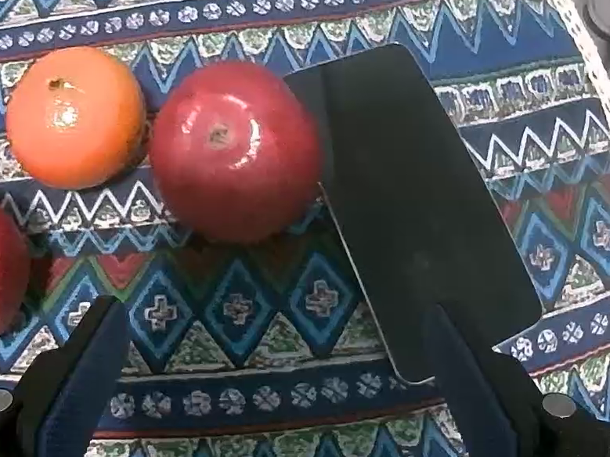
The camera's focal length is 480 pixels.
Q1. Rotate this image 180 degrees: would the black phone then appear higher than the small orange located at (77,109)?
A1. Yes.

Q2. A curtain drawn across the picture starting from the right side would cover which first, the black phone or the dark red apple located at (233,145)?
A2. The black phone.

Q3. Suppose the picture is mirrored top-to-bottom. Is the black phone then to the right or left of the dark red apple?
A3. Right.

